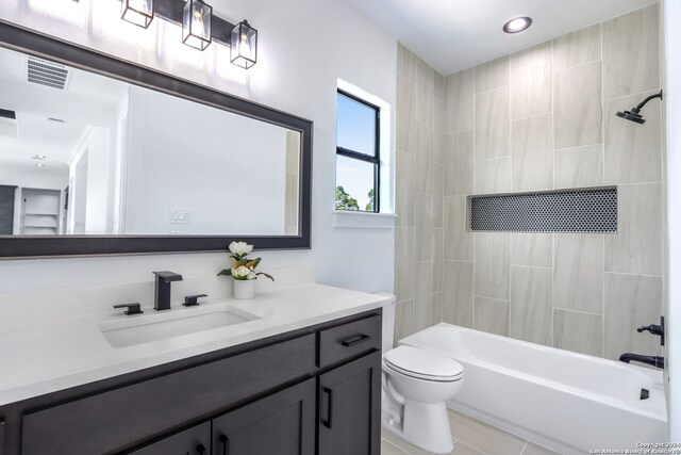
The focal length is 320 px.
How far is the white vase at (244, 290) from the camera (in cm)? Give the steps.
Edge pixels: (233, 289), (255, 289)
Real size ≈ 9.6 cm
Size in pixels = 255 - 233 = 22 px
Distance from the camera = focal length × real size / size in pixels = 320 × 9.6 / 22 = 139.6 cm
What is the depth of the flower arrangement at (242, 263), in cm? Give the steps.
Edge pixels: (217, 275), (272, 276)
Real size ≈ 24.7 cm
Size in pixels = √((272 - 217)² + (276 - 275)²) = 55 px
Distance from the camera = focal length × real size / size in pixels = 320 × 24.7 / 55 = 143.7 cm
